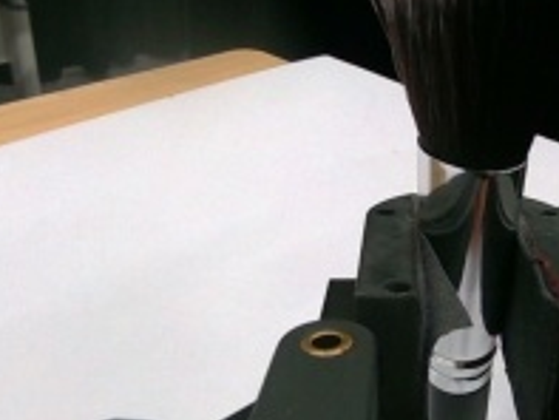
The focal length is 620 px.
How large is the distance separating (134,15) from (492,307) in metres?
2.459

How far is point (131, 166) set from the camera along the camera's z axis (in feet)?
1.361

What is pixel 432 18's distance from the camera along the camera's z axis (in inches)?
2.96

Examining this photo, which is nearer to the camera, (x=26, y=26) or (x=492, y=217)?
(x=492, y=217)

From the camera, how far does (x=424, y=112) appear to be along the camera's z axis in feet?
0.275

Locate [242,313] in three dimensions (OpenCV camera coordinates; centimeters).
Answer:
(-1.6, 4.9, 30.2)

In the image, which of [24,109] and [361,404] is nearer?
[361,404]

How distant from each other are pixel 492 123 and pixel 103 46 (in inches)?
95.59

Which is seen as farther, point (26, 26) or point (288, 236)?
point (26, 26)

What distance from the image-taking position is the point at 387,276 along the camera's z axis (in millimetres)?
80

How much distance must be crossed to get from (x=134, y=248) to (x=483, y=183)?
279 mm

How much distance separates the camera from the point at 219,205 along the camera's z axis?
0.382 meters

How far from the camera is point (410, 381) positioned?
7.7cm

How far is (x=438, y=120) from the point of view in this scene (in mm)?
82

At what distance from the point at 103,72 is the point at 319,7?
1129 mm

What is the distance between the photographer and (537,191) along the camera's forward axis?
421 mm

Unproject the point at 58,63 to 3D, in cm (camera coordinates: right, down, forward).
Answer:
(-72.6, -49.3, 226.7)
